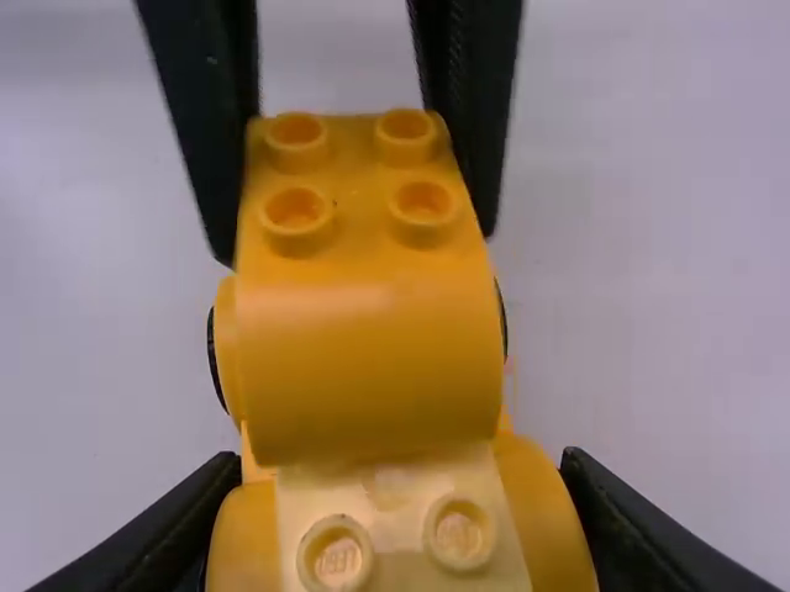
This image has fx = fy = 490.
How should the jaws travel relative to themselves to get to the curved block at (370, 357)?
It's 0.4 cm left, 3.9 cm up and 1.7 cm back.

